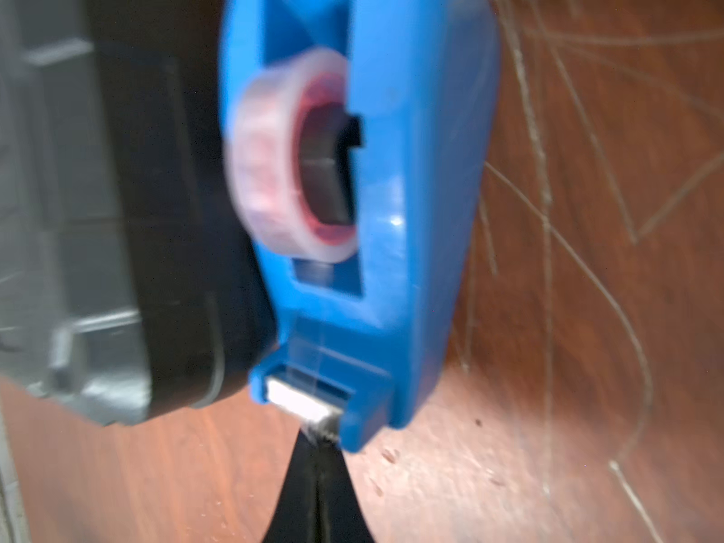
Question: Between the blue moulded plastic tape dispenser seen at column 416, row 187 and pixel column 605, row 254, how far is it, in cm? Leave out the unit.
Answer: 5.5

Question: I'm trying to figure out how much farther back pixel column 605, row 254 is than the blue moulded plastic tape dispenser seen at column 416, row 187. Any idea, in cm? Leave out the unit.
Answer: 2.3

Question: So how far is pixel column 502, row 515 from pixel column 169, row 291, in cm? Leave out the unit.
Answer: 11.9

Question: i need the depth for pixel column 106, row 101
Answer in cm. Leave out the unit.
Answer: 6.2

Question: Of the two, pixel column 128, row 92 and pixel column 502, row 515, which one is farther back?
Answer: pixel column 502, row 515

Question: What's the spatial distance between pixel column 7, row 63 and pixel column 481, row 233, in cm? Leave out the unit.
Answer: 13.0

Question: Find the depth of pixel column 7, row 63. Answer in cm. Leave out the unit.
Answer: 6.2

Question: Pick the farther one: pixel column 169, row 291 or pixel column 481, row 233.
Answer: pixel column 481, row 233

